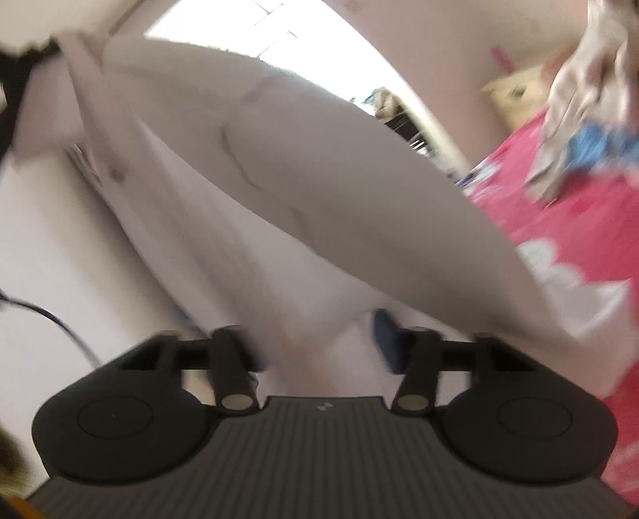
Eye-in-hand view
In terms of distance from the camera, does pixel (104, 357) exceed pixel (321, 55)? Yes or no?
No.
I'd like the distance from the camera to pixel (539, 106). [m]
1.02
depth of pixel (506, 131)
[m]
1.49
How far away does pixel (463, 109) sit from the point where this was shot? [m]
1.51
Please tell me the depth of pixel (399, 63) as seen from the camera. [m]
1.49
